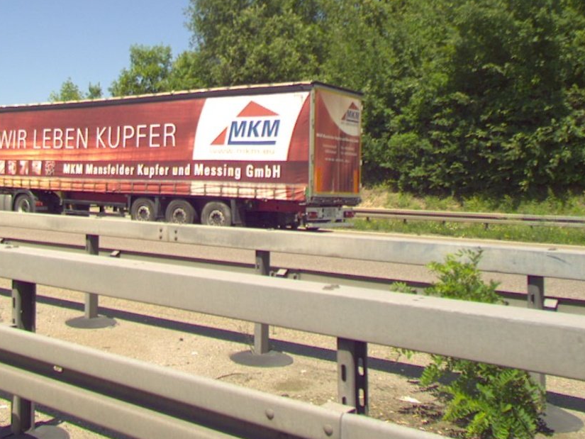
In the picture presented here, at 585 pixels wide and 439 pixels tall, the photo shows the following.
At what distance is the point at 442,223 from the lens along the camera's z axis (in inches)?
955

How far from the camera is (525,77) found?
1031 inches

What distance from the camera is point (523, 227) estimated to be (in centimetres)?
2540

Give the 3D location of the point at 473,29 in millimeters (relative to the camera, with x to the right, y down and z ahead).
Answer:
(6410, -6703, 26480)

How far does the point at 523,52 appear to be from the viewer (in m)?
25.0

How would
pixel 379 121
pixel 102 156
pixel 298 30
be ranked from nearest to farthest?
pixel 379 121 → pixel 102 156 → pixel 298 30

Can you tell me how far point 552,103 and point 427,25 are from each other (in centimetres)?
718

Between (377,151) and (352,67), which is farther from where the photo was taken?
(352,67)

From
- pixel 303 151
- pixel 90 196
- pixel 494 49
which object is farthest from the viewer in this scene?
pixel 494 49

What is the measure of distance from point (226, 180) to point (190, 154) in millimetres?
1423

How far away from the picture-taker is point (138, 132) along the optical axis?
20294 millimetres

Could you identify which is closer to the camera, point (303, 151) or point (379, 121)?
point (379, 121)

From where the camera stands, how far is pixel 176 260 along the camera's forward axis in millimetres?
12836

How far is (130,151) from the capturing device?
2046 centimetres

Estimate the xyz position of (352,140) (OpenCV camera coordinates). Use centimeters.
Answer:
(133, -179, 1665)

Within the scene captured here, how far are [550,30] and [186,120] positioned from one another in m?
12.8

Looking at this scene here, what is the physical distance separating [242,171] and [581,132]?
12909mm

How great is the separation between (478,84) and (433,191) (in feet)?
34.1

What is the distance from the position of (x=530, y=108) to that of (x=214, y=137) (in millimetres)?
12621

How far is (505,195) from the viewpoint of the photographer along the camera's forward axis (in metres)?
27.4

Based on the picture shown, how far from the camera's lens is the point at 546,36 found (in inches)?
1011

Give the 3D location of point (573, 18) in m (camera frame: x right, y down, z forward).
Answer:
(9.01, -6.42, 24.43)

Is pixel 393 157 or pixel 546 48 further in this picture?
pixel 546 48
